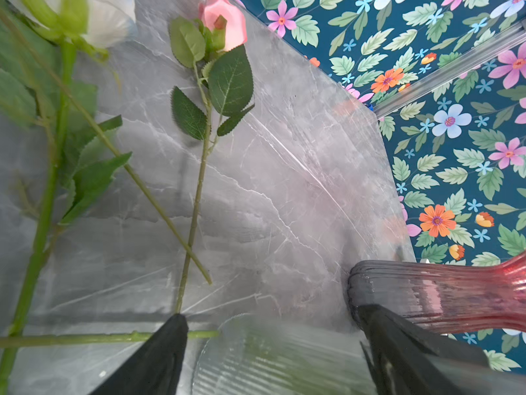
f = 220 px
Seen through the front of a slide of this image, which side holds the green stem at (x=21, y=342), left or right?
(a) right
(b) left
b
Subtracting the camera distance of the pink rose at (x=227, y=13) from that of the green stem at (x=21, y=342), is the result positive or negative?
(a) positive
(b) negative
b
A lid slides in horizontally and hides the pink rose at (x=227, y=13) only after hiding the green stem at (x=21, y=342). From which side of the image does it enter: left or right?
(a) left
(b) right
a
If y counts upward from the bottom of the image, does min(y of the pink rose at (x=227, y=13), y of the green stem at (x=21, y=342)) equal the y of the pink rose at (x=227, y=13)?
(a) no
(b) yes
a
